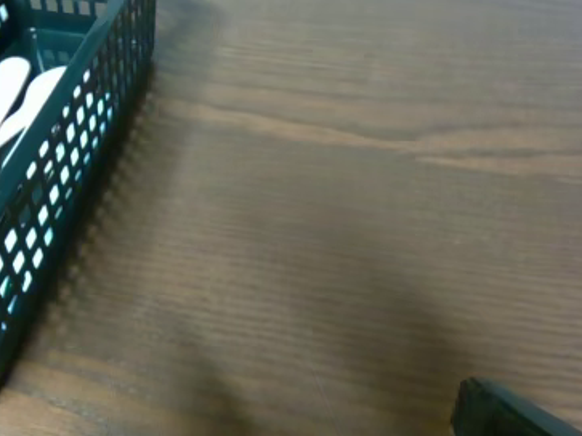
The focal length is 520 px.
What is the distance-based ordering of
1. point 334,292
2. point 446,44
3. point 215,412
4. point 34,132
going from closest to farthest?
point 34,132, point 215,412, point 334,292, point 446,44

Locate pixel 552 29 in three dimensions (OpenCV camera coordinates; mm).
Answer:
(192, -140, 423)

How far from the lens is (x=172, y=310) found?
23.2 cm

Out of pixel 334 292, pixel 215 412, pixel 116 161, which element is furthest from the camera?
pixel 116 161

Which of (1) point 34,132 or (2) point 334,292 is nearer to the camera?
(1) point 34,132

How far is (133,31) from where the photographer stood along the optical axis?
0.904 feet

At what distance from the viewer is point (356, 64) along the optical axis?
0.37m

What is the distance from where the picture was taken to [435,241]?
27.8cm

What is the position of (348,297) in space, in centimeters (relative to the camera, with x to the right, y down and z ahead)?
(2.6, 3.7, 25.0)

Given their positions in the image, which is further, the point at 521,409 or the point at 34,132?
the point at 34,132

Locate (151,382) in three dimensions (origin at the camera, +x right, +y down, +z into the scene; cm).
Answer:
(-5.8, 6.9, 21.0)

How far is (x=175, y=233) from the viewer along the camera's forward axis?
260 millimetres

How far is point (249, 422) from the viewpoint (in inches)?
8.13

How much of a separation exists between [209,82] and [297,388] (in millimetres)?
208

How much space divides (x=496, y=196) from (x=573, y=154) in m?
0.07

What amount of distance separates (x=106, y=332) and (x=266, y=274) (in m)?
0.08

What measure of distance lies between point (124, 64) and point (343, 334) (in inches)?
7.06

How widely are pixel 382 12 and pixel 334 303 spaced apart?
0.873 feet

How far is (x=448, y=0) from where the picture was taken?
1.433 ft

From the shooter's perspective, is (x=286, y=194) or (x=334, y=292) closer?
(x=334, y=292)

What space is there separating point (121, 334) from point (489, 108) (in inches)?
10.53

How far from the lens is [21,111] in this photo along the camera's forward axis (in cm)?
29.2

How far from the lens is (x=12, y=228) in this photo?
17.2 centimetres
